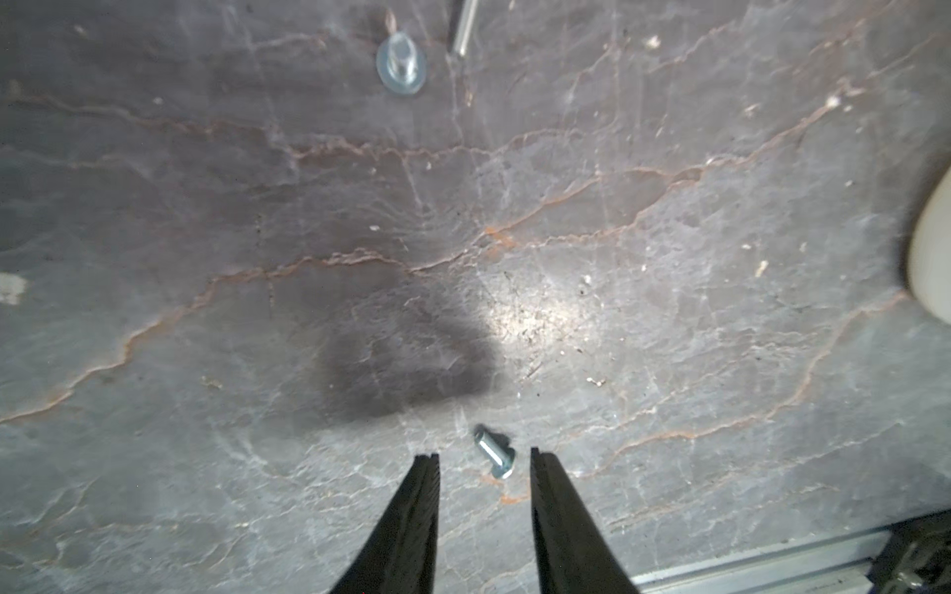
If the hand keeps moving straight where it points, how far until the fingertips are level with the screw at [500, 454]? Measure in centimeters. 2.1
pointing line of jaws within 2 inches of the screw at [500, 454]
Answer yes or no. Yes.
